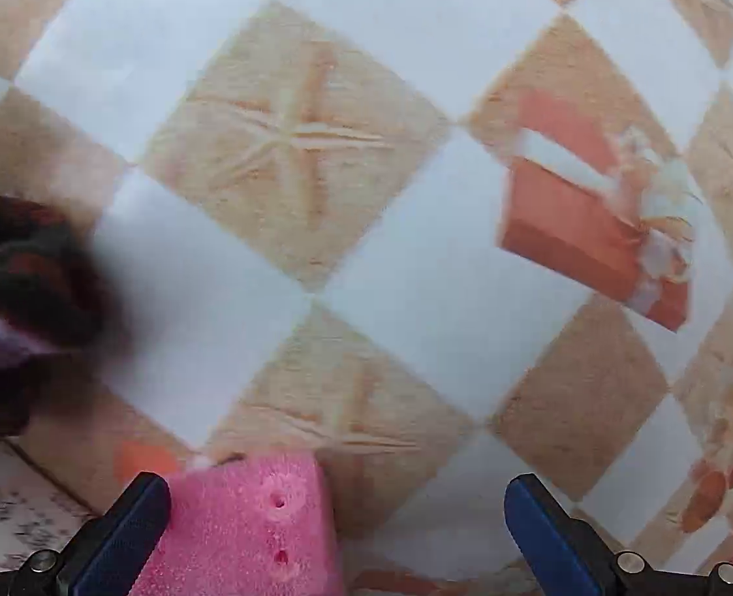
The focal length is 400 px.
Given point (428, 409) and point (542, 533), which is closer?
point (542, 533)

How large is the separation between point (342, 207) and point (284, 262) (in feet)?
0.069

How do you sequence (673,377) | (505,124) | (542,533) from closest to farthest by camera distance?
1. (542,533)
2. (505,124)
3. (673,377)

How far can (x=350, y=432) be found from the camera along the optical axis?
0.387ft

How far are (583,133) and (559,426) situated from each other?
0.099 m

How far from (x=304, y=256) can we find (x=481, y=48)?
82 millimetres

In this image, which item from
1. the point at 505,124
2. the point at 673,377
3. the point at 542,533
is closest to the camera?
the point at 542,533

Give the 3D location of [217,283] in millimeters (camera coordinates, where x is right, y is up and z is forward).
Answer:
(-41, 5, 105)

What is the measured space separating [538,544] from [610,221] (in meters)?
0.100

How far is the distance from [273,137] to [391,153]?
3.1 cm

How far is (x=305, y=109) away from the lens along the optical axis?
9.9cm

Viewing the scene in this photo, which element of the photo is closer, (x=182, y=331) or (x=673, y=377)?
(x=182, y=331)

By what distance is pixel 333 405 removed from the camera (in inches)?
4.55

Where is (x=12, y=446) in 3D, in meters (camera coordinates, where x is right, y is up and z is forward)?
(-0.140, -0.053, 0.105)

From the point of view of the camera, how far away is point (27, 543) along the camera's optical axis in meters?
0.077

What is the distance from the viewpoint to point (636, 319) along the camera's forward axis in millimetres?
121

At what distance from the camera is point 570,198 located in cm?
11.1

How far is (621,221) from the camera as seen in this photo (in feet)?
0.373

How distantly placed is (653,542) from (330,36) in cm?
27.4

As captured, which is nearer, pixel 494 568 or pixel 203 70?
pixel 203 70

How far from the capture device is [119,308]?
0.103m

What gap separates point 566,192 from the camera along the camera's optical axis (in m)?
0.110

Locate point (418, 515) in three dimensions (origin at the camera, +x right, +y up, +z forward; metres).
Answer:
(0.020, -0.076, 0.128)
